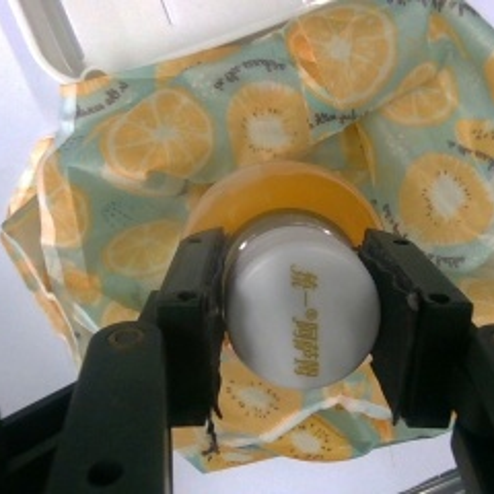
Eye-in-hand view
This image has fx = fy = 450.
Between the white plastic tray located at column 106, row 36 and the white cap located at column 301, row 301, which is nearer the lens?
the white cap
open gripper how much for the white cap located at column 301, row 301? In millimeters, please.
31 millimeters
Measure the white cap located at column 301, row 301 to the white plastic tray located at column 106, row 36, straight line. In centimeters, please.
22.6 centimeters
